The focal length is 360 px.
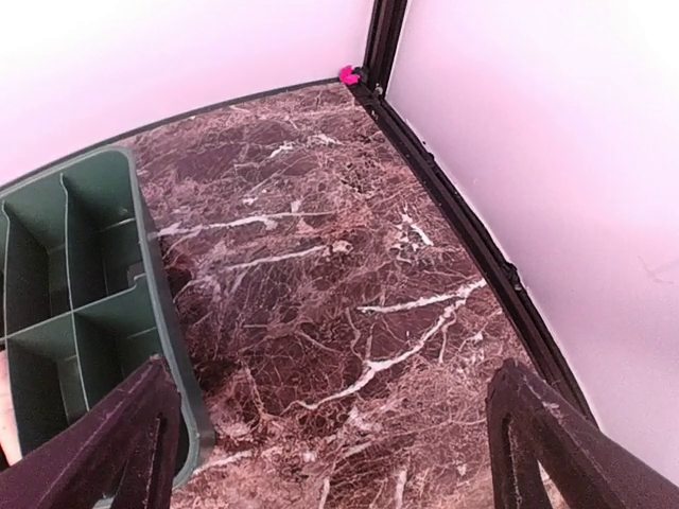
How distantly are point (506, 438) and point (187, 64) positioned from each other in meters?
0.422

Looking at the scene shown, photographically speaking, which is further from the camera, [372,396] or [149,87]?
[149,87]

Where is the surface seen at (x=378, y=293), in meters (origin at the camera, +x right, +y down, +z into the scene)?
(0.039, 0.030, 0.287)

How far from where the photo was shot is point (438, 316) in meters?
0.280

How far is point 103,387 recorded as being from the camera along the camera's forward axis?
193mm

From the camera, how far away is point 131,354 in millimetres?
240

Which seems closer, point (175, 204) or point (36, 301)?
point (36, 301)

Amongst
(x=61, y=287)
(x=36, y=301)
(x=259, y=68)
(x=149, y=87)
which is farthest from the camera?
(x=259, y=68)

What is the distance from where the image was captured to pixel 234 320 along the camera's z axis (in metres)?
0.265

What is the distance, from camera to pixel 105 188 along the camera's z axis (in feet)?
0.817

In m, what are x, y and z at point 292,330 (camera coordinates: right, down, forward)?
(-0.027, 0.056, 0.266)

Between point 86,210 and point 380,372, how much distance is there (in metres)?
0.271

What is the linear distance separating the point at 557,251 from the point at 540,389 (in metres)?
0.294

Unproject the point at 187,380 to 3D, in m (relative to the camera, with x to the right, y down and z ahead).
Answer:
(-0.079, 0.070, 0.185)

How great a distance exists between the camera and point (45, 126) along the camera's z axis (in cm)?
30.3

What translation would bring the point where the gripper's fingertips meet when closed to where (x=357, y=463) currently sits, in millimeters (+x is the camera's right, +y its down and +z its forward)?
(18, 113, 141)

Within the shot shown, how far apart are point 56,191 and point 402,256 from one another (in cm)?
29.1

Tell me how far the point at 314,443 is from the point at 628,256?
28.1cm

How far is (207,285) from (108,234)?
4.28 inches

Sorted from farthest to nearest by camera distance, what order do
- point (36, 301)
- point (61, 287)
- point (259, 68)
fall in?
1. point (259, 68)
2. point (61, 287)
3. point (36, 301)

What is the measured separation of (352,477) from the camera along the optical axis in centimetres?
21.7

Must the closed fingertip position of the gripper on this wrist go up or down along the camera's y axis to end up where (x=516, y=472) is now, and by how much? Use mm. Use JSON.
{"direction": "down", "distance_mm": 19}

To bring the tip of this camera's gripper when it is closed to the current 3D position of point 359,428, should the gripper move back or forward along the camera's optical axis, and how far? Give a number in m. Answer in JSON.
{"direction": "forward", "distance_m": 0.154}

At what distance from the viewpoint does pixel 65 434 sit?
0.046 m

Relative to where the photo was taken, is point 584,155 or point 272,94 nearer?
point 584,155

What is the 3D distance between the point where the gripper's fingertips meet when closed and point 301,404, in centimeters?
17.6

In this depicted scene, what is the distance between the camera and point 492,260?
1.098 feet
